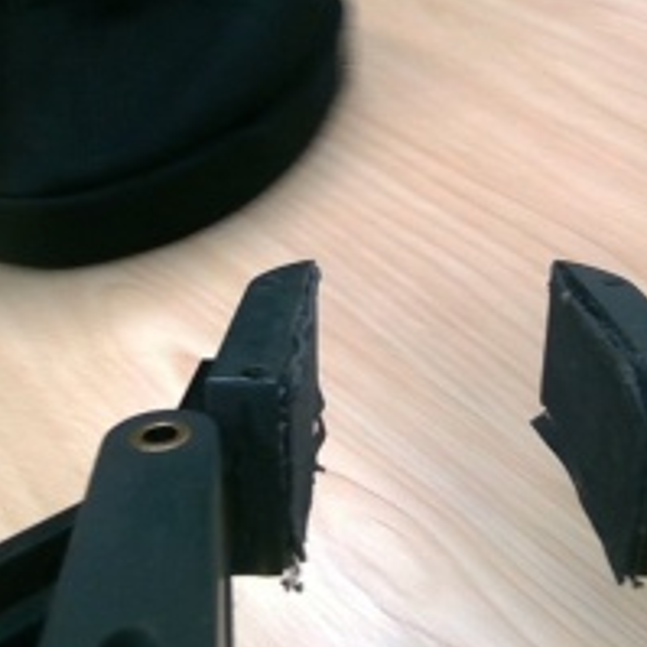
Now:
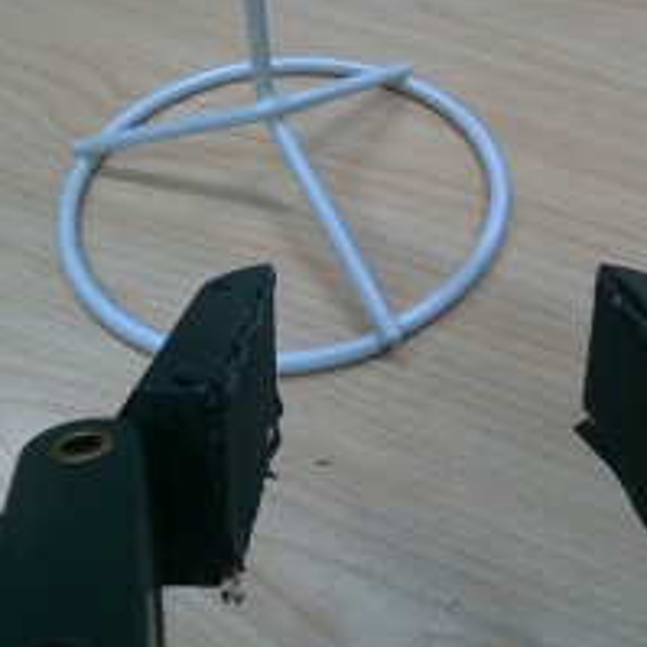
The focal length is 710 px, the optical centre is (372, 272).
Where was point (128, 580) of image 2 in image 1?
on the gripper
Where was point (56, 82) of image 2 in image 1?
hidden
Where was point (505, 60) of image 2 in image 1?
out of view
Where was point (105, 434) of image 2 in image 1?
on the gripper
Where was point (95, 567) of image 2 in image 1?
on the gripper
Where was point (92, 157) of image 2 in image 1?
out of view
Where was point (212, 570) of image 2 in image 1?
on the gripper
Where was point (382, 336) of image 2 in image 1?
out of view
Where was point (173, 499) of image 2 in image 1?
on the gripper
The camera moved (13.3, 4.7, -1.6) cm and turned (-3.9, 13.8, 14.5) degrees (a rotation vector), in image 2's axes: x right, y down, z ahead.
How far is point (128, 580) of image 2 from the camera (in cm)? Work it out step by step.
In image 1: it moves with the camera, so can't triangulate
Depth by eye: about 5.2 cm
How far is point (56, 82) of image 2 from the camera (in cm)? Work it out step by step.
In image 1: hidden, so can't triangulate
Depth by eye: about 26.2 cm
